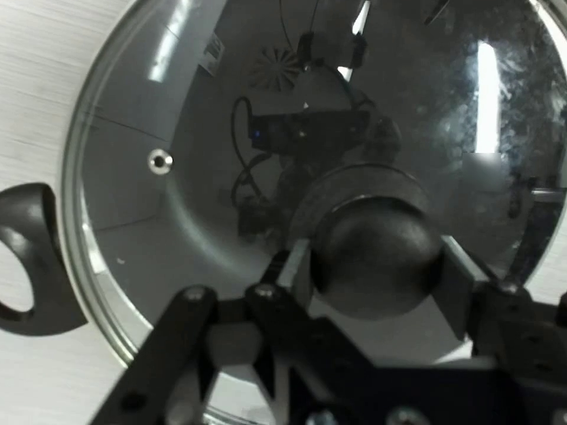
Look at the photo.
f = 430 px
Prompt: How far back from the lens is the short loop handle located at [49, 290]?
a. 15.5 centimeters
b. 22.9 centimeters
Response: b

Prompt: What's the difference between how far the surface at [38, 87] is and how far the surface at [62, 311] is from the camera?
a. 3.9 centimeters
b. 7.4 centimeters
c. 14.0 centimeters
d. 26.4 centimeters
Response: b

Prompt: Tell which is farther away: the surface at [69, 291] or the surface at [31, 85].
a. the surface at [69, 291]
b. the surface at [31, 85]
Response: b

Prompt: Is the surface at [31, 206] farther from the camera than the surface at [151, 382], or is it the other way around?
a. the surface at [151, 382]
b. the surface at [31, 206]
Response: b

